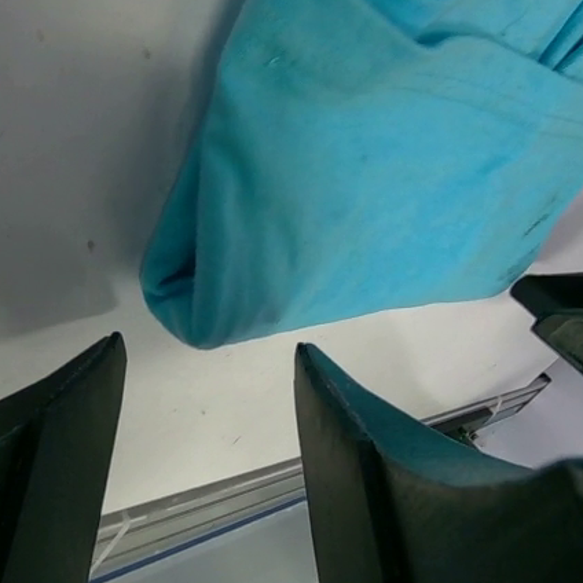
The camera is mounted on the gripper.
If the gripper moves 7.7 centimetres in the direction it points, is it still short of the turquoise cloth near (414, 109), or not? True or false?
false
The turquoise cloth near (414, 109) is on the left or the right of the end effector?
right
